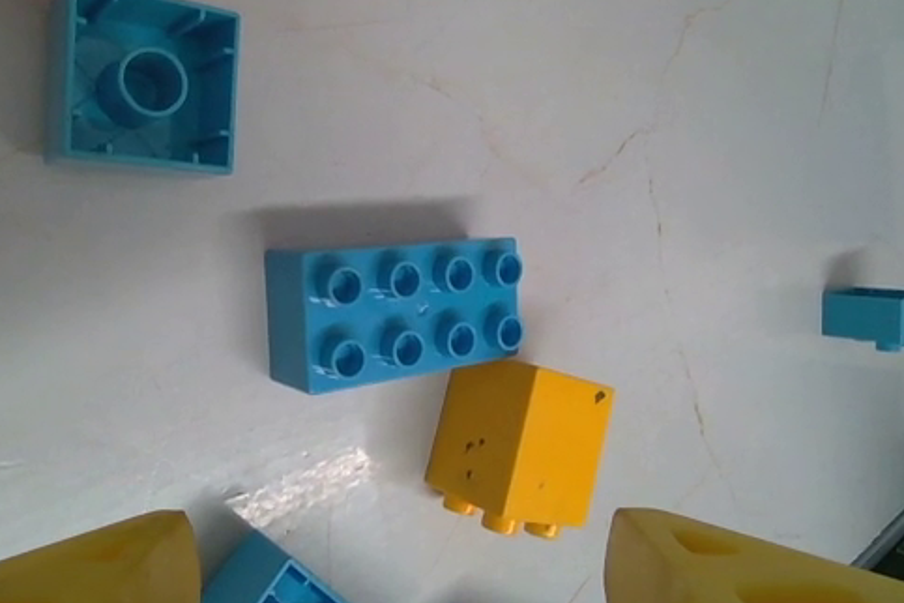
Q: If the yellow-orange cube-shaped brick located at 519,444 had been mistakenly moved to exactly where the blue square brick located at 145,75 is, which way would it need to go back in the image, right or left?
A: right
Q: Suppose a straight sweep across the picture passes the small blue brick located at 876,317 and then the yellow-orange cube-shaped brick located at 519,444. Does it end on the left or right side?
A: left
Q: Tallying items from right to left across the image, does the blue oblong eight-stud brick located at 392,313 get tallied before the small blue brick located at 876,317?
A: no
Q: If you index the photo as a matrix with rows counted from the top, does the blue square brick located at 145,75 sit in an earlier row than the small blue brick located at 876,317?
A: yes
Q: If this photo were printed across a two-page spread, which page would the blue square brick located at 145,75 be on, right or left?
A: left
